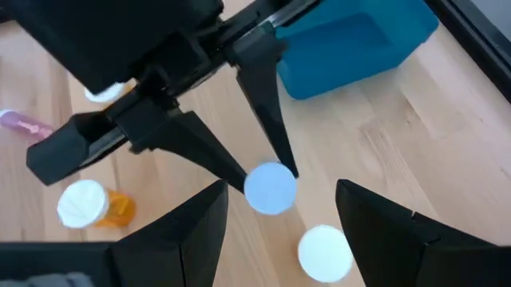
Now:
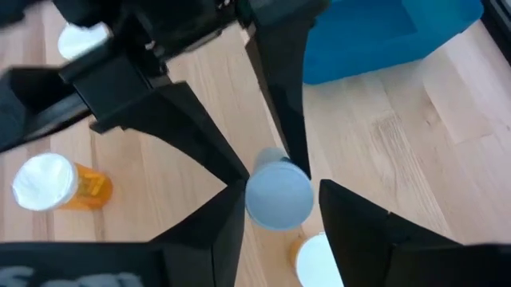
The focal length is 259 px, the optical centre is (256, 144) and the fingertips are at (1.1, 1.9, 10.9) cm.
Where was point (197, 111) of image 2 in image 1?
[202, 130]
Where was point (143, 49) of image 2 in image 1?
[161, 91]
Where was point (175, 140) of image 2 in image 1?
[188, 154]
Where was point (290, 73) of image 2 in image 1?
[268, 96]
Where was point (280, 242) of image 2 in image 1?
[286, 239]
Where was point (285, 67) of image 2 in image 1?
[265, 93]
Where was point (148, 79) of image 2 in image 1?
[166, 111]
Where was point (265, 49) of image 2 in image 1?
[247, 81]
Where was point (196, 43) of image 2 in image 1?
[197, 82]
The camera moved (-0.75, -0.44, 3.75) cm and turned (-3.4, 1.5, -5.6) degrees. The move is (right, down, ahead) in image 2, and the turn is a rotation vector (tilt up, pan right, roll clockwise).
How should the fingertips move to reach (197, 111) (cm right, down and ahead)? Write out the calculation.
In image 1: (202, 130)
Lens distortion: small
Corrected for the turn = (202, 130) rotated by (3.4, -1.5, 5.6) degrees = (197, 109)
Parallax in y = 109 − 111 = -2 px, too small to triangulate
Depth by eye ≈ 11.3 cm
Right of the camera = (x − centre x) × depth ÷ focal length = (197 − 256) × 11.3 ÷ 259 = -2.6 cm
Down from the camera = (y − centre y) × depth ÷ focal length = (111 − 144) × 11.3 ÷ 259 = -1.4 cm
From the fingertips = (right, down, depth) − fingertips = (-2.6, -1.4, 11.3) − (1.1, 1.9, 10.9) = (-3.7, -3.3, 0.4) cm
Between the fingers? no
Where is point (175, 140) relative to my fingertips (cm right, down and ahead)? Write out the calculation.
In image 1: (188, 154)
Lens distortion: small
Corrected for the turn = (188, 154) rotated by (3.4, -1.5, 5.6) degrees = (181, 132)
Parallax in y = 132 − 140 = -8 px, too small to triangulate
Depth by eye ≈ 10.5 cm
Right of the camera = (x − centre x) × depth ÷ focal length = (175 − 256) × 10.5 ÷ 259 = -3.3 cm
Down from the camera = (y − centre y) × depth ÷ focal length = (140 − 144) × 10.5 ÷ 259 = -0.2 cm
From the fingertips = (right, down, depth) − fingertips = (-3.3, -0.2, 10.5) − (1.1, 1.9, 10.9) = (-4.4, -2.1, -0.4) cm
Between the fingers? no
